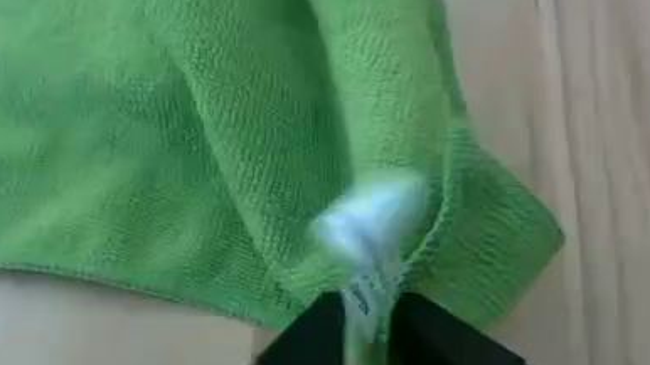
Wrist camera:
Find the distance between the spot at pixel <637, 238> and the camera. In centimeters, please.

Roughly 18.6 cm.

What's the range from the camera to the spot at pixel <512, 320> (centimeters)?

Roughly 17.0 cm.

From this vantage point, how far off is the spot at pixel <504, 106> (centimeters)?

Roughly 20.9 cm.

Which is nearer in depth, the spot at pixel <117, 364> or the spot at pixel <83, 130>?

The spot at pixel <117, 364>.

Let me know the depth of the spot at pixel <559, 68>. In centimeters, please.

Roughly 22.0 cm.

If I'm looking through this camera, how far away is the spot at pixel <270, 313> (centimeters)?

Roughly 16.1 cm.

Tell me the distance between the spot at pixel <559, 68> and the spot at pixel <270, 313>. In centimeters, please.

Roughly 15.1 cm.

